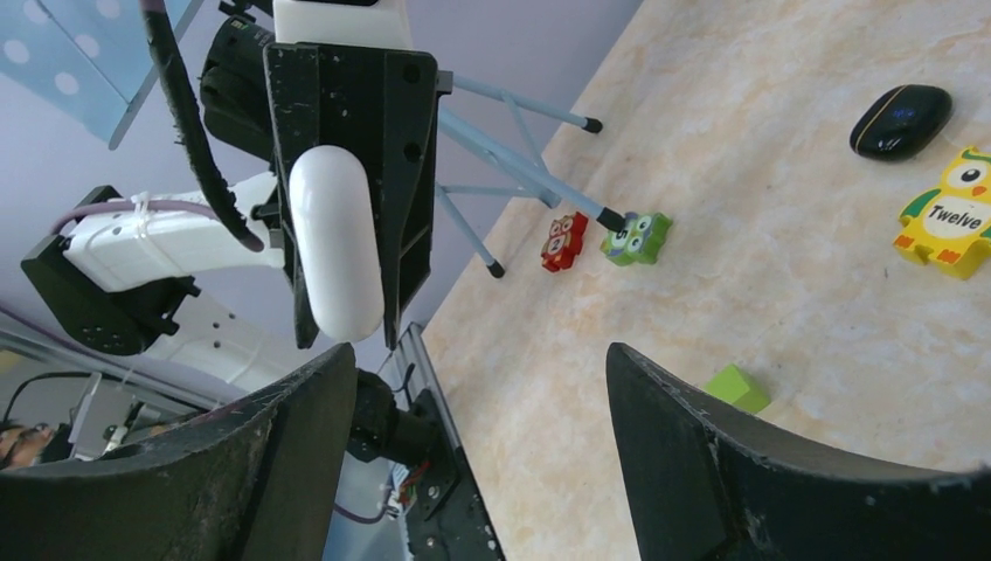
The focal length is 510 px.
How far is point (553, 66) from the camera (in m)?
0.822
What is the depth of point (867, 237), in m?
0.331
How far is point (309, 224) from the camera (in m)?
0.151
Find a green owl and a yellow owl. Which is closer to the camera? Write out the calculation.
Green owl: at (631, 246), depth ≈ 49.8 cm
Yellow owl: at (944, 219), depth ≈ 28.1 cm
Comparison: 28.1 < 49.8
Closer to the camera: yellow owl
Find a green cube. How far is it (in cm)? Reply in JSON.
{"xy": [734, 388], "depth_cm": 32.9}
